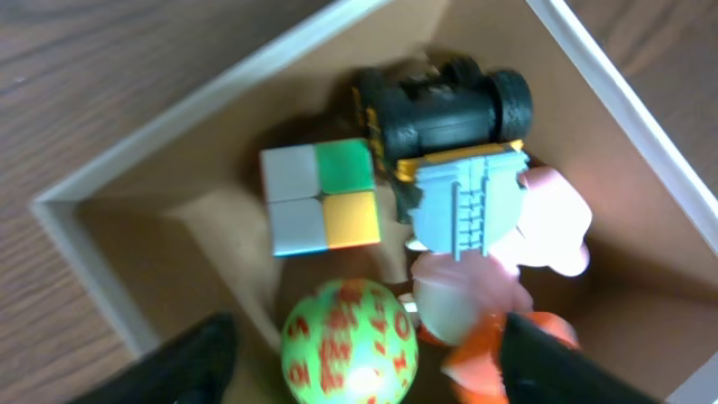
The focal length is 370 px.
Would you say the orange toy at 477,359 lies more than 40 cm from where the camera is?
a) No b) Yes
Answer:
a
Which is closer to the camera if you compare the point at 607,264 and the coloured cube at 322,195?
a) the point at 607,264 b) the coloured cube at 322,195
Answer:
b
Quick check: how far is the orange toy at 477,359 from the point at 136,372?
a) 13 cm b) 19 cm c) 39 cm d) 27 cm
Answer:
a
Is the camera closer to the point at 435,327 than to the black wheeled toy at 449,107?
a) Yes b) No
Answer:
b
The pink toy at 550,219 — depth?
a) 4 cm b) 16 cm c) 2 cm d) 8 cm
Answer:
b
